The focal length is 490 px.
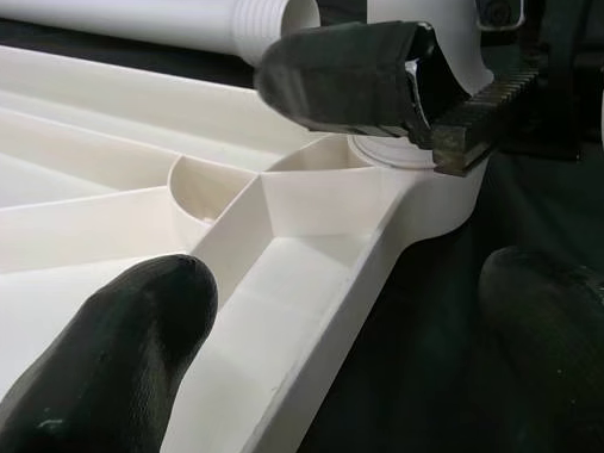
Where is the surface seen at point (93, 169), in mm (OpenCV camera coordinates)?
(-99, -27, 231)

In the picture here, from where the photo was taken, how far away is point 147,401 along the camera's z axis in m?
0.065

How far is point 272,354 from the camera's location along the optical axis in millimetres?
148

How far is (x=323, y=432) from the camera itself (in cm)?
14.0

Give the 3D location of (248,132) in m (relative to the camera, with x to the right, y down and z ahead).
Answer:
(-0.024, -0.041, 0.216)

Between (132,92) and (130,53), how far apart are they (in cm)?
12.4

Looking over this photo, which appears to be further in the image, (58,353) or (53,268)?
(53,268)

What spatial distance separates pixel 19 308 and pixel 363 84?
15.5 cm

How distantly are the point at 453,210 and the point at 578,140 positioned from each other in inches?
2.76

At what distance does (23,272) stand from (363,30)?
0.168m

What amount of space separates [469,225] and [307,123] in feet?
0.315

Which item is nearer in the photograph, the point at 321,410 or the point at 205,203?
the point at 321,410

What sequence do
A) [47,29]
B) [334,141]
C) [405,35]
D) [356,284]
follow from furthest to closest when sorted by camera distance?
[47,29], [334,141], [356,284], [405,35]

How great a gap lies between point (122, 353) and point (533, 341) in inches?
2.49

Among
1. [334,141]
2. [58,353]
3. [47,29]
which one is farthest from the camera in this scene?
[47,29]

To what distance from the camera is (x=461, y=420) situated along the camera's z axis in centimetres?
13.8

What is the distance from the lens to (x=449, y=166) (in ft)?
0.338

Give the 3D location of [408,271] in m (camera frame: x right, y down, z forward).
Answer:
(0.040, 0.017, 0.185)

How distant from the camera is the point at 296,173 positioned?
0.177 metres

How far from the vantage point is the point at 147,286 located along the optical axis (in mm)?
77

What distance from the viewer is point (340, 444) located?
5.36 inches

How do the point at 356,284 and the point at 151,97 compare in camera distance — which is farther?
the point at 151,97

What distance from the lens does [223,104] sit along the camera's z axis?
21.3cm
